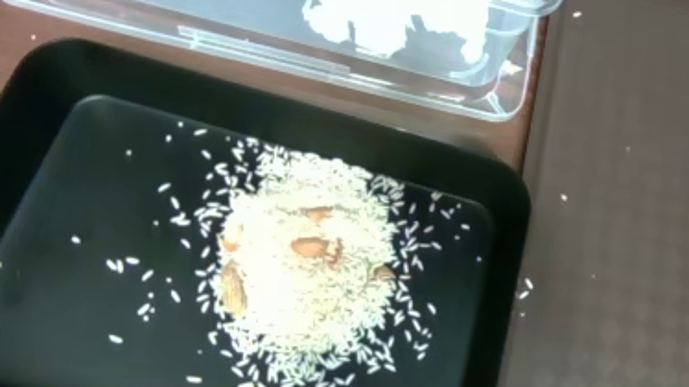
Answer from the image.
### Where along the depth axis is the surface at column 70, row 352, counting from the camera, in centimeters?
31.2 centimetres

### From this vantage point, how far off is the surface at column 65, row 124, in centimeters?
35.9 centimetres

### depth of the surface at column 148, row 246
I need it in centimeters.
33.3 centimetres

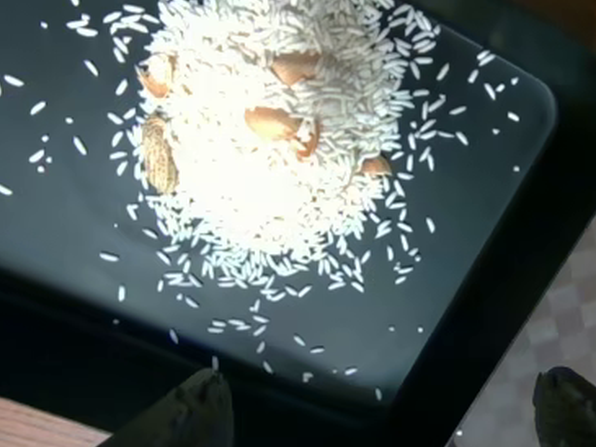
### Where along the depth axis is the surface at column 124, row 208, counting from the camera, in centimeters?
21.0 centimetres

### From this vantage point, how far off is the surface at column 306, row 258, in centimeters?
21.2 centimetres

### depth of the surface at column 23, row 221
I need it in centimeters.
21.5 centimetres

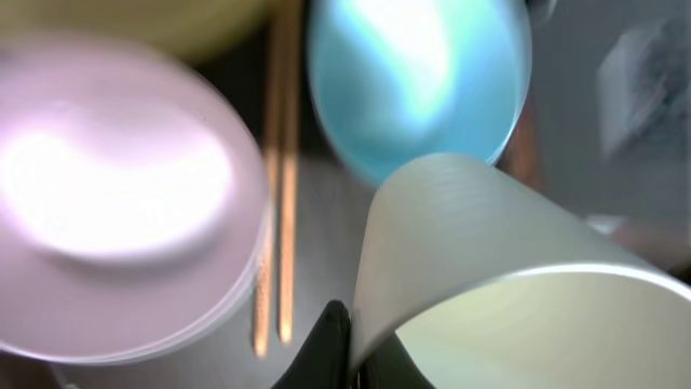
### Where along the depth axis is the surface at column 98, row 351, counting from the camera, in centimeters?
13.5 centimetres

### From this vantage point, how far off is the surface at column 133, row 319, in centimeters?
15.3 centimetres

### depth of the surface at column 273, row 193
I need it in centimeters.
19.6 centimetres

